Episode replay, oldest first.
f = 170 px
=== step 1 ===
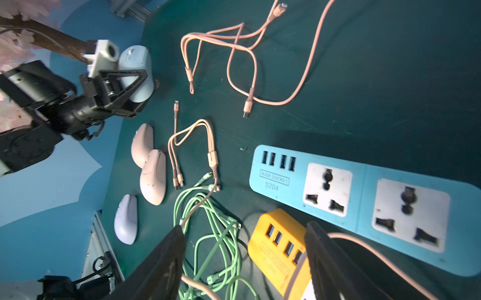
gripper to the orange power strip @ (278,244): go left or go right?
right

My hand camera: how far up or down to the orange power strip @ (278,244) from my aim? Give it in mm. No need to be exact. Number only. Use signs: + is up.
-66

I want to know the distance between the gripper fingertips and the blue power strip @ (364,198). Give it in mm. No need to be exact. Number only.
98

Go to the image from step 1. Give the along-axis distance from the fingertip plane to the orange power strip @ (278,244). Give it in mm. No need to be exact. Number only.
40

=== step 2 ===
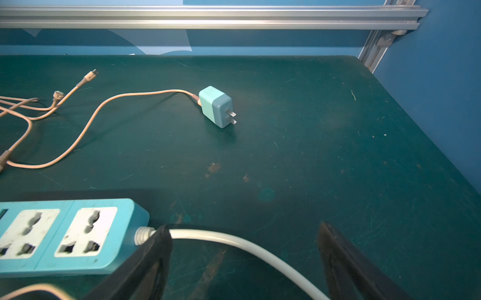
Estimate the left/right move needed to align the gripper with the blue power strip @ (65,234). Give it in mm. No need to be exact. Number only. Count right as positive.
-141

